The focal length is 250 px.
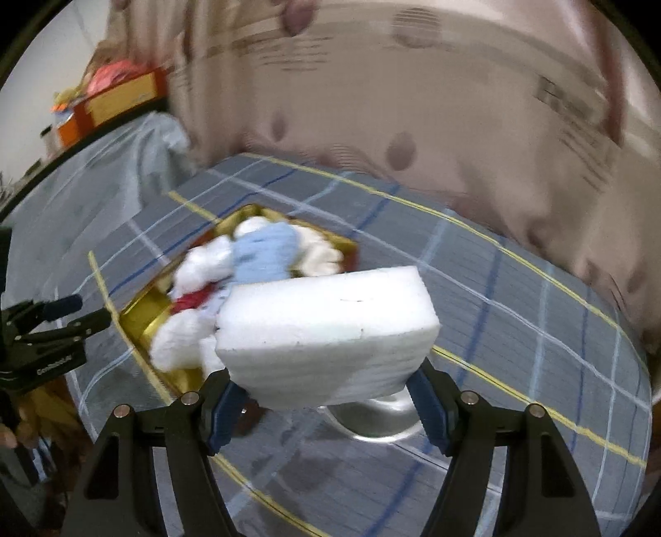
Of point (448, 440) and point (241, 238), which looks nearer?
point (448, 440)

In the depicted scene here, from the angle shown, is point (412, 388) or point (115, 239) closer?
point (412, 388)

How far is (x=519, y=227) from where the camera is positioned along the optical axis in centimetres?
34.0

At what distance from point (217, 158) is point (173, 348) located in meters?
0.584

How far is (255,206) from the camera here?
13.02 inches

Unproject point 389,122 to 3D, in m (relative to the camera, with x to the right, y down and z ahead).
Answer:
(0.104, -0.270, 0.368)

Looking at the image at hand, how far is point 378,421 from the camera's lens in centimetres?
18.4

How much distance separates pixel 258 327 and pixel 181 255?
246mm

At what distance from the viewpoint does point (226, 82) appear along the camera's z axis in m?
0.428

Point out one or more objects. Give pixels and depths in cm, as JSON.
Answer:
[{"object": "tray", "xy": [149, 306], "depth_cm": 24.2}, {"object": "white foam block", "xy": [326, 326], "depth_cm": 7.7}]

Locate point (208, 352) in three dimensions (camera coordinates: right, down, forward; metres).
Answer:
(-0.103, 0.062, 0.193)

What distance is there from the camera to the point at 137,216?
0.402m

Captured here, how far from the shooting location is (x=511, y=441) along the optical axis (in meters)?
0.056

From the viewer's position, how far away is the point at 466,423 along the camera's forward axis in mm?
63

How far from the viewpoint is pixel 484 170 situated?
32.5 centimetres

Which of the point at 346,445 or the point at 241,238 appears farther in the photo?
the point at 241,238

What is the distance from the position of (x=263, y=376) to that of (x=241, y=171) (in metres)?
0.523

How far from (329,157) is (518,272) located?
41.8 centimetres
